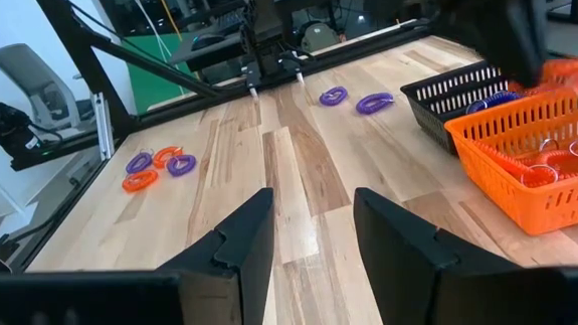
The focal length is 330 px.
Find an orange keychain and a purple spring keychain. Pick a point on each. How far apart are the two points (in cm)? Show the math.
Orange keychain: pixel (169, 152), depth ≈ 56.8 cm
Purple spring keychain: pixel (375, 102), depth ≈ 50.7 cm
Gap in the image plane ≈ 35.1 cm
Depth gap = 56.8 − 50.7 = 6.1 cm
Straight-line distance = √(gap in the image plane² + depth gap²) = √(35.1² + 6.1²) = 35.6 cm
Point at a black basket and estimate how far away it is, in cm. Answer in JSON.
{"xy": [439, 95], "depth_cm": 40.4}
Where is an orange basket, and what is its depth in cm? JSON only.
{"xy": [542, 117], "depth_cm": 30.5}
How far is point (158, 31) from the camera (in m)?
3.543
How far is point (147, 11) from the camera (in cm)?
345.7
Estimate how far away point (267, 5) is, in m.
0.611
